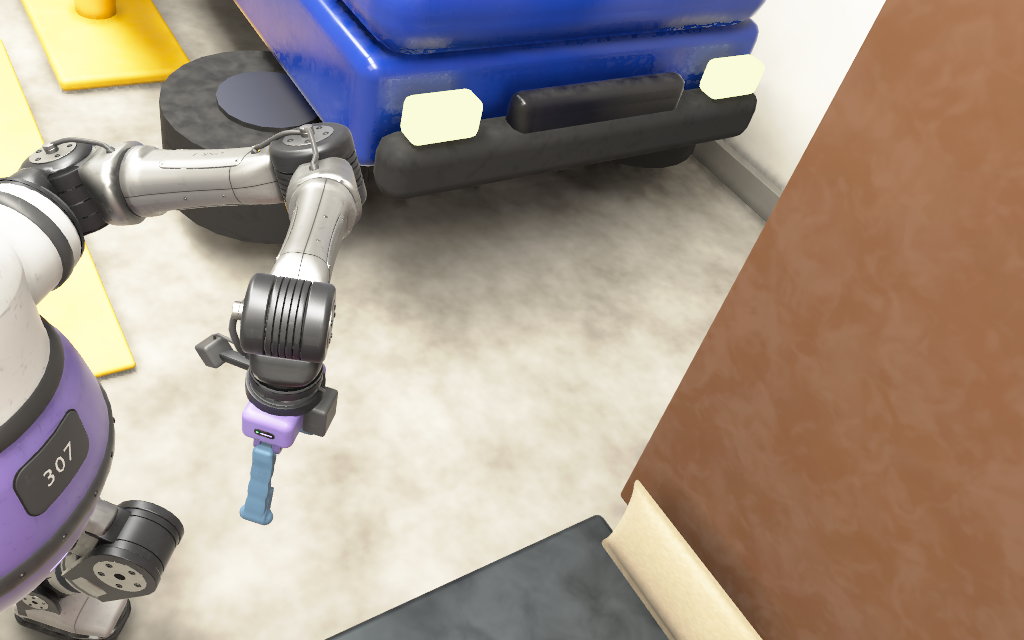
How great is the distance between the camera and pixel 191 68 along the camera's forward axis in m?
2.350

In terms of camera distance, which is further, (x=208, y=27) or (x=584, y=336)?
(x=208, y=27)

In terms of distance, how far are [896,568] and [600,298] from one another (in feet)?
6.385

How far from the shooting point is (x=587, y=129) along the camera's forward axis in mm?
2210

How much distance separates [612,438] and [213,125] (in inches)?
51.85

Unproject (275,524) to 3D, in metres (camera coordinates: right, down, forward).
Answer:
(-0.523, 0.452, 1.890)

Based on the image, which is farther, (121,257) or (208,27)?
(208,27)

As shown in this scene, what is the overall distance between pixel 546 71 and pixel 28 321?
59.34 inches

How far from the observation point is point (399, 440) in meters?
2.124

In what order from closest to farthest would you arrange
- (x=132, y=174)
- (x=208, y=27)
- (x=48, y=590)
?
(x=132, y=174) < (x=48, y=590) < (x=208, y=27)

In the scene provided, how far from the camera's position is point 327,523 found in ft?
6.298

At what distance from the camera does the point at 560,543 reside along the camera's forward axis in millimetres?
1041

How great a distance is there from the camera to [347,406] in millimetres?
2164

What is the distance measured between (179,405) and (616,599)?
4.608ft

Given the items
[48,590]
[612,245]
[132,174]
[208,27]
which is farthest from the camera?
[208,27]

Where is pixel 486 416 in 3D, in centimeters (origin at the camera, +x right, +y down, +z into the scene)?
(-6.7, 25.3, 224.0)

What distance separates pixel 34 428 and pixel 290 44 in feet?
4.849

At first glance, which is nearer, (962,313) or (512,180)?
(962,313)

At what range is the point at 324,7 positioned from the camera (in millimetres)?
2001

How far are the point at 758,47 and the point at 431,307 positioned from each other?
160.4 centimetres

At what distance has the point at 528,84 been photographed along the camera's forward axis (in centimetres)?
214.2

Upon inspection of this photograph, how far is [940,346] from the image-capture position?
2.188 ft

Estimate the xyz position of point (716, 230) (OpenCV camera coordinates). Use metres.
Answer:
(0.738, -0.323, 3.086)
